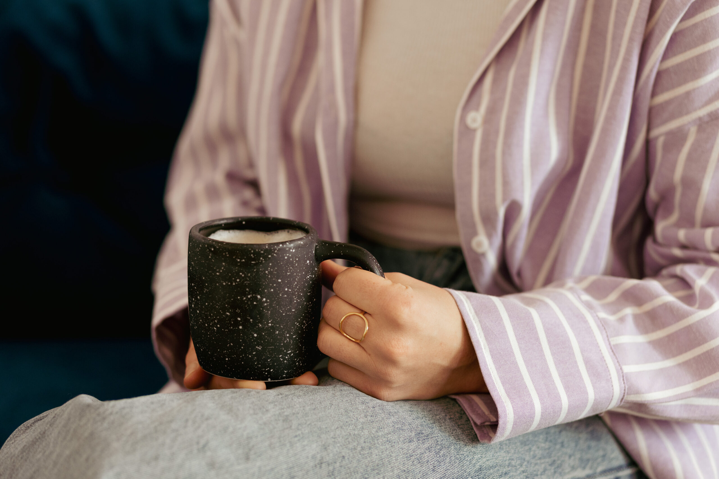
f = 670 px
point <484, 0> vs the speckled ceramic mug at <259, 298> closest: the speckled ceramic mug at <259, 298>
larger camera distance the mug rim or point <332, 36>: point <332, 36>
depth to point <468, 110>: 56.2 cm
